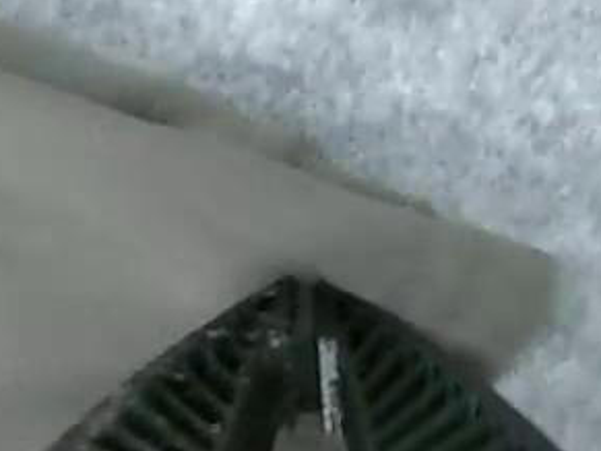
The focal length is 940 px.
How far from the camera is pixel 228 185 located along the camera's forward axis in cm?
12.5

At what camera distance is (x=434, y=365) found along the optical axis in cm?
11.3

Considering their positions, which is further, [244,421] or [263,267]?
[263,267]

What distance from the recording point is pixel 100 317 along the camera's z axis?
0.132m

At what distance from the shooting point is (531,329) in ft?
0.443

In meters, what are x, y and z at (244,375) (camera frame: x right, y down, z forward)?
(-0.007, 0.018, 0.113)

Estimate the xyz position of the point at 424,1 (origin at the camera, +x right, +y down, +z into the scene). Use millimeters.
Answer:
(16, -28, 118)

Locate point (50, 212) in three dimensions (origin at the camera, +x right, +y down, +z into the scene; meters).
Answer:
(-0.033, -0.002, 0.126)

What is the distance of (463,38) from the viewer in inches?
4.70

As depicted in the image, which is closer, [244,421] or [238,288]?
[244,421]

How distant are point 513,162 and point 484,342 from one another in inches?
1.07

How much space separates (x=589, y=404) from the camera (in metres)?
0.139

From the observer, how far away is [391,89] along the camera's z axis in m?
0.122

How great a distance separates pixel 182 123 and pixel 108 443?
0.140 feet

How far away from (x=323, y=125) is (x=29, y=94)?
0.123ft

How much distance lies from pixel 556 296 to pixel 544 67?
34mm

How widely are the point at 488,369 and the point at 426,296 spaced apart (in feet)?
0.050

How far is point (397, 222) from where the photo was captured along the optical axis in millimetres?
128

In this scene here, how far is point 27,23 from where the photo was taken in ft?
0.391
